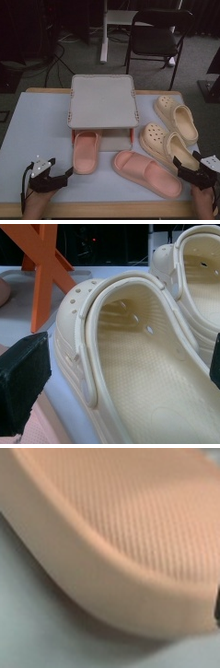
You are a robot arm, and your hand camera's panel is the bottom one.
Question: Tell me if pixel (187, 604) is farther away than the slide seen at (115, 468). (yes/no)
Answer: no

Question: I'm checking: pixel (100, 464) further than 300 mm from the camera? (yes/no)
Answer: no

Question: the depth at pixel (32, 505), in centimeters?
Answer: Maybe 15.4 cm.

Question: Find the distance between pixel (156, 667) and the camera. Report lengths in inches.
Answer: 6.5 in.

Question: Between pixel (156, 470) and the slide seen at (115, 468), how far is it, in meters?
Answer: Estimated: 0.018 m.

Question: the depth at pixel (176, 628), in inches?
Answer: Close to 5.7 in.

